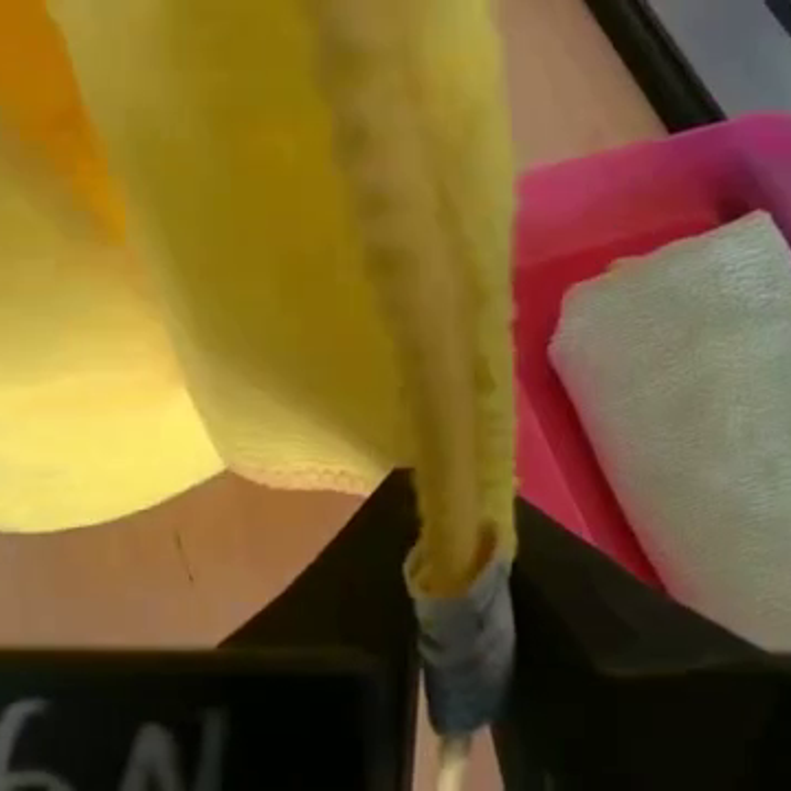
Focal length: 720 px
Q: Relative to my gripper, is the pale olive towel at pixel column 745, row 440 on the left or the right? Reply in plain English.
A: From what I can see, right.
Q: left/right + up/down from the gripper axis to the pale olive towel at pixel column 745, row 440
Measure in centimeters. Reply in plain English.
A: Go 14.6 cm right and 6.8 cm down.
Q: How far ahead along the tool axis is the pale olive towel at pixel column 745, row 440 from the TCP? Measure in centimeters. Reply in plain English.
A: 17.7 cm forward.
